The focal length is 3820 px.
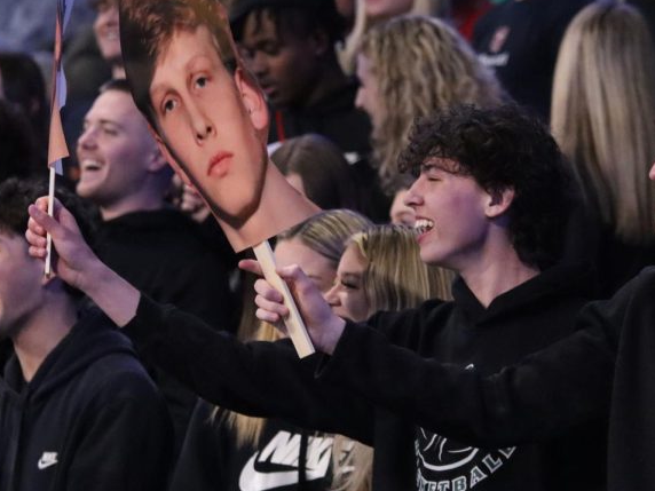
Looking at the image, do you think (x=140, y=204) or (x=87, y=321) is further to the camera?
(x=140, y=204)

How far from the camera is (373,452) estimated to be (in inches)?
345

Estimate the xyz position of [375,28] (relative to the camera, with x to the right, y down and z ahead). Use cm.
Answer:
(16, -73, 1286)

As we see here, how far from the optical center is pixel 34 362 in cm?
1051

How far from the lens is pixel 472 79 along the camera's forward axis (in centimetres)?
1231

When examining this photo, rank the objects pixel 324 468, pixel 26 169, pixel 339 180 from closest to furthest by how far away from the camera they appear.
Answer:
pixel 324 468 → pixel 339 180 → pixel 26 169

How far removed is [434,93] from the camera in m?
12.2

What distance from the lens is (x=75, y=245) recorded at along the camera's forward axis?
26.1 ft

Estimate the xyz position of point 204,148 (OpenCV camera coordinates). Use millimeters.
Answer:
(-245, -194, 7611)

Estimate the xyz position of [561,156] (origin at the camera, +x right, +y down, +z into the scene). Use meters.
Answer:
(0.55, -0.21, 8.91)

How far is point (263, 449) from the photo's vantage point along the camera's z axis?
9.83 m

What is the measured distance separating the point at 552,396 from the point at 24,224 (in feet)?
10.6

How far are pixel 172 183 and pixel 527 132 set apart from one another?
4743 millimetres

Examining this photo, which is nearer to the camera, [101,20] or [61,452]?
[61,452]

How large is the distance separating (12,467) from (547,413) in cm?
257

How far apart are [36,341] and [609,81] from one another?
6.91 feet

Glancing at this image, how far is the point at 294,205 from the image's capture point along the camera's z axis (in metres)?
7.69

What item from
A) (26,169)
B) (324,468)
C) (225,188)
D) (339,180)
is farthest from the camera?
(26,169)

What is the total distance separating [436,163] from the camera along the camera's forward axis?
858cm

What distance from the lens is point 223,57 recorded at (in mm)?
7653

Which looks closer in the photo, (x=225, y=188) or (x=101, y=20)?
(x=225, y=188)

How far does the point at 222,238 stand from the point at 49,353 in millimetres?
2043

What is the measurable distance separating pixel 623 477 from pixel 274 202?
34.9 inches
